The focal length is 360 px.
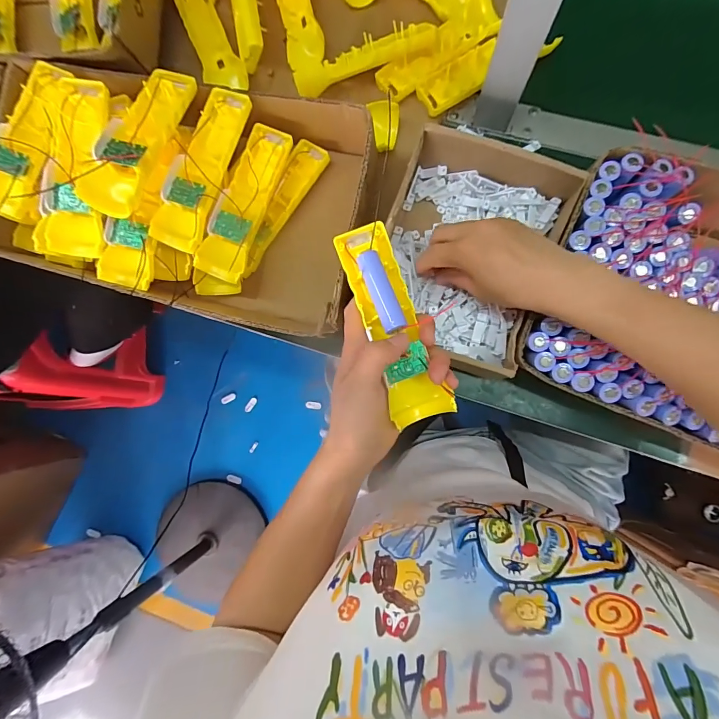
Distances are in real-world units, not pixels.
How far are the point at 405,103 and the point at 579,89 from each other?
0.965 feet

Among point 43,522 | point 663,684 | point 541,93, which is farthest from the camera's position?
point 43,522

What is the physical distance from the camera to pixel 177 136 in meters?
0.361

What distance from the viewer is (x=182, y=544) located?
3.665 ft

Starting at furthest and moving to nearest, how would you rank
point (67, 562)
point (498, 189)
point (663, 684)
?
point (67, 562) > point (498, 189) > point (663, 684)

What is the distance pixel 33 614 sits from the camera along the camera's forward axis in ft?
2.894

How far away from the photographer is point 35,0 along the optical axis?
44.7 centimetres

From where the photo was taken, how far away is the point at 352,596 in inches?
8.20

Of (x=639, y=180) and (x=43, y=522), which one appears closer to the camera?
(x=639, y=180)

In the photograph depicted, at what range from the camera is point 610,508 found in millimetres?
526

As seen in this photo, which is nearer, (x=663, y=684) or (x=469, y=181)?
(x=663, y=684)

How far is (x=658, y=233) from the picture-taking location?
0.320m

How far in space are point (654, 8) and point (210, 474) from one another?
1.328 m

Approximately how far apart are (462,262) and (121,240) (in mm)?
334

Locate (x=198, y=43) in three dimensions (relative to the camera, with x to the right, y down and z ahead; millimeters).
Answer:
(-194, -382, 437)

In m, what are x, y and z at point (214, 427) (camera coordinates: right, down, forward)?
(-0.455, 0.213, 1.136)

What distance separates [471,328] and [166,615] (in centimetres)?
142.3

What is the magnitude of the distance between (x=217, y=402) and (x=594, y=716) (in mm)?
1146

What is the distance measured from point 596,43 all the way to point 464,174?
12.58 inches

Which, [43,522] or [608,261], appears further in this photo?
[43,522]

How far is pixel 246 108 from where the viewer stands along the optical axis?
36.2 centimetres

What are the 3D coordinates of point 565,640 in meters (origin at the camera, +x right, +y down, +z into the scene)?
(0.104, 0.142, 0.183)

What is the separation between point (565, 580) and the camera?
0.670ft
